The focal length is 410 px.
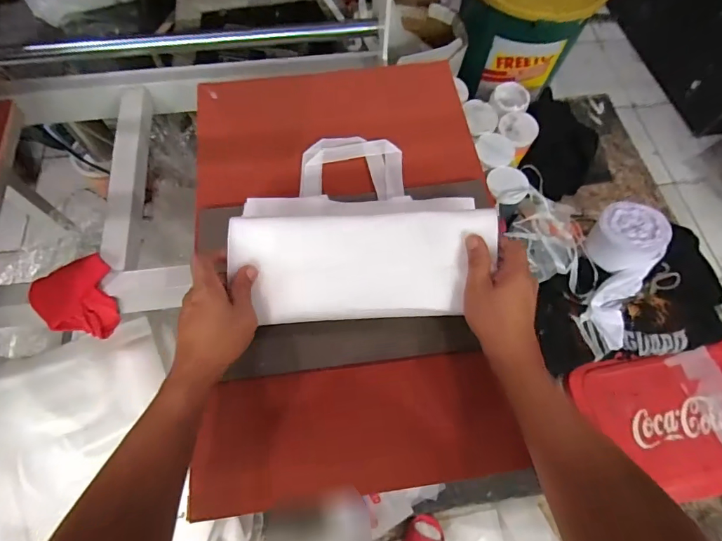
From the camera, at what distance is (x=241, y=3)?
870mm

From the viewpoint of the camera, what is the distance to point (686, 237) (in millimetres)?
1047

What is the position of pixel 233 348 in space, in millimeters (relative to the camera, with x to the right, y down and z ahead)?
(-125, 77, 404)

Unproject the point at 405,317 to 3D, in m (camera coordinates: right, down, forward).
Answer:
(0.051, 0.054, 0.476)

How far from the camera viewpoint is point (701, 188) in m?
1.574

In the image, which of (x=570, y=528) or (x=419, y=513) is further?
(x=419, y=513)

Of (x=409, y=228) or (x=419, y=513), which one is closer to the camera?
(x=409, y=228)

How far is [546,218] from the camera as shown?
93.0cm

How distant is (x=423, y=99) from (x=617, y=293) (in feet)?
2.109

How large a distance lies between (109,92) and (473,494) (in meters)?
1.339

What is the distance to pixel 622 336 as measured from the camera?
0.927m

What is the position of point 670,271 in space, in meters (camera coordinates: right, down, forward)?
(0.745, 0.003, 0.996)

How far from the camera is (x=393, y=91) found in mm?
694

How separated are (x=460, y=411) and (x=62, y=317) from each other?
57.1cm

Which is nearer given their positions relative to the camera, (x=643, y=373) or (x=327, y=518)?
(x=643, y=373)

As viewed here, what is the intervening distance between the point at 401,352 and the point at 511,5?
4.107 ft

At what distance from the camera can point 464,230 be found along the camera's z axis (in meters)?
0.450

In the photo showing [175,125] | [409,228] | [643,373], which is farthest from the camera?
[175,125]

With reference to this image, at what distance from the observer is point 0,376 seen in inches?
26.81

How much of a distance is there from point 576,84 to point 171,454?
225.7 centimetres

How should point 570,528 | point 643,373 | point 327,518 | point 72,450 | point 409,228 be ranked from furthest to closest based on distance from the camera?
point 327,518 > point 643,373 > point 72,450 > point 409,228 > point 570,528

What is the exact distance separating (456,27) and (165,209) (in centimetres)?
110.0

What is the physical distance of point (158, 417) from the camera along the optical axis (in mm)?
348
